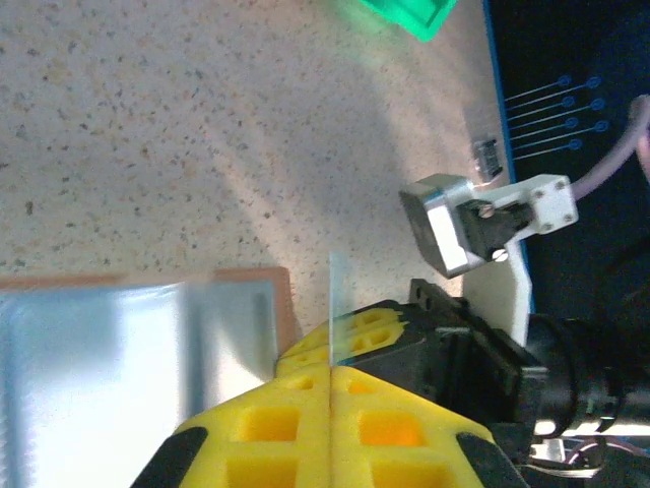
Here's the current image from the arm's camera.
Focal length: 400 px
Q1. Seen from the camera, which is farther off, point [190, 87] or the holder located at [122, 346]?
A1. The farther one is point [190, 87].

Q2. Judging from the image, how far is point [194, 142] from the holder located at [122, 346]? Use centimetres.
A2. About 9.1 cm.

Q3. Camera distance of point [532, 71]? Use centimetres.
A3. Its depth is about 69.2 cm.

Q4. I'd like the distance from the camera to point [153, 420]. Use centimetres.
A4. The camera is 14.7 cm from point [153, 420].

Q5. Which one is less deep in the scene, point [194, 142] or point [52, 458]?
A5. It's point [52, 458].

Q6. What depth does the camera see point [447, 50] at? Use centimetres.
A6. It's about 48.0 cm away.

Q7. Tell me the distance from the camera to point [140, 97]. Use centimetres.
A7. About 16.1 cm from the camera.

